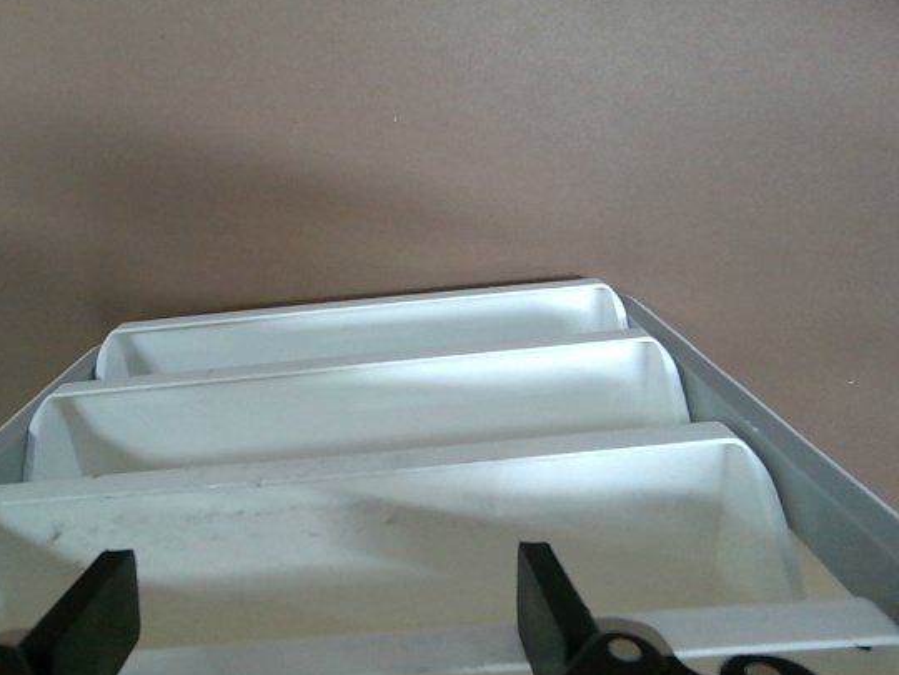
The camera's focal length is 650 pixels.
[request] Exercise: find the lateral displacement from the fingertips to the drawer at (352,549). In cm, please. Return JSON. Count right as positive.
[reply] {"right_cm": 0.4}
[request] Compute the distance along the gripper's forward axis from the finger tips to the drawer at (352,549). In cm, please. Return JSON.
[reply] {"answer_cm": 4.0}
